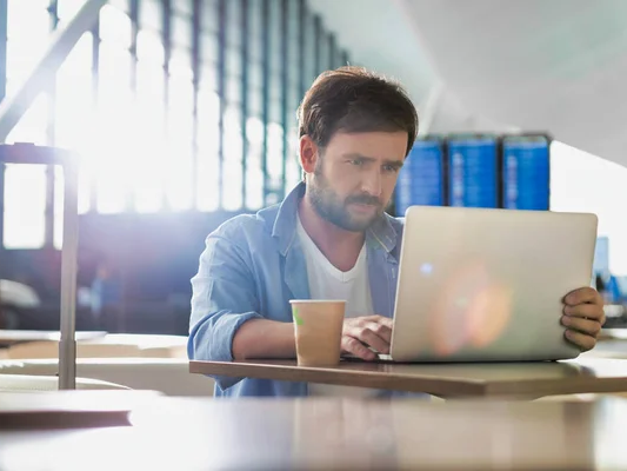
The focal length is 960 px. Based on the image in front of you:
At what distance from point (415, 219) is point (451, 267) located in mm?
93

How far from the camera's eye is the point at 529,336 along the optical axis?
151 centimetres

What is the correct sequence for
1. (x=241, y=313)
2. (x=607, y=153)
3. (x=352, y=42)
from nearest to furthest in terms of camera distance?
(x=241, y=313) → (x=607, y=153) → (x=352, y=42)

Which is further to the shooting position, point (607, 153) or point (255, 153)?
point (255, 153)

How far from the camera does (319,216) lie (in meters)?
2.05

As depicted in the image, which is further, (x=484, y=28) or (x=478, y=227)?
(x=484, y=28)

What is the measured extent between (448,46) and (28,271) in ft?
16.7

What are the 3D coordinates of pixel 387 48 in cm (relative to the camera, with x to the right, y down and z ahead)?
(143, -359, 1850)

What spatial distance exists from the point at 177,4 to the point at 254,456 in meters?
17.9

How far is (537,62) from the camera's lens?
245 inches

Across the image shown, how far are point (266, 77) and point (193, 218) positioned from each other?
17220 millimetres

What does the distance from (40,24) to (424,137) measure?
8.51 m

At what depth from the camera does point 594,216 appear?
1.53 metres

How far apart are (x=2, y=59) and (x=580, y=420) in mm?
11463

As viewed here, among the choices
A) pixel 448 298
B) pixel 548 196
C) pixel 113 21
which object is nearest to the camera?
pixel 448 298

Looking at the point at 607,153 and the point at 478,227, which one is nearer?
the point at 478,227

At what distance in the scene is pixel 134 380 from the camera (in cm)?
211

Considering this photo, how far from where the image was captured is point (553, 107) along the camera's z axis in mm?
6140

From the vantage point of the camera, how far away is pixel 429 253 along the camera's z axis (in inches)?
54.7

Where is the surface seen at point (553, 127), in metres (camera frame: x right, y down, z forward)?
(1.53, -0.69, 6.11)

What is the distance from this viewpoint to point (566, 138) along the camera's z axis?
6015 mm

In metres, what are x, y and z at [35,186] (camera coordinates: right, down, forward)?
(-3.67, -0.65, 12.71)

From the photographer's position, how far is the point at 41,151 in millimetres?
1415
